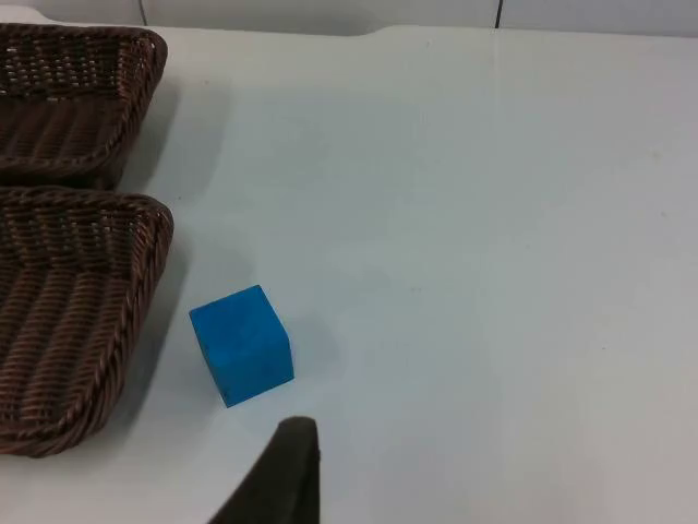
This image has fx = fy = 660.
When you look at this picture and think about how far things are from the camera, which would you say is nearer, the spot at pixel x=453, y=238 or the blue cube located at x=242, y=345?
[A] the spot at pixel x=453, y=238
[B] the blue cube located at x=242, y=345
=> [B]
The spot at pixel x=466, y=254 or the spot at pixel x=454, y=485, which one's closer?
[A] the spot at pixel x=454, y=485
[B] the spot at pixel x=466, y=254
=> [A]
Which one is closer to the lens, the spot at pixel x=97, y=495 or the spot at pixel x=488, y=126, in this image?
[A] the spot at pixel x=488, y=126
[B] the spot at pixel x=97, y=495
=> [B]
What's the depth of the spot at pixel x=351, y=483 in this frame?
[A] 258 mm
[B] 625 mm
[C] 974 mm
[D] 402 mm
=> [D]
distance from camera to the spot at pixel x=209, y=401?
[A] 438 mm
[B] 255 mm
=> [A]
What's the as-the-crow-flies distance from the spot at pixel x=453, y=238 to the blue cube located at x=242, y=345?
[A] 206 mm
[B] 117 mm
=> [A]
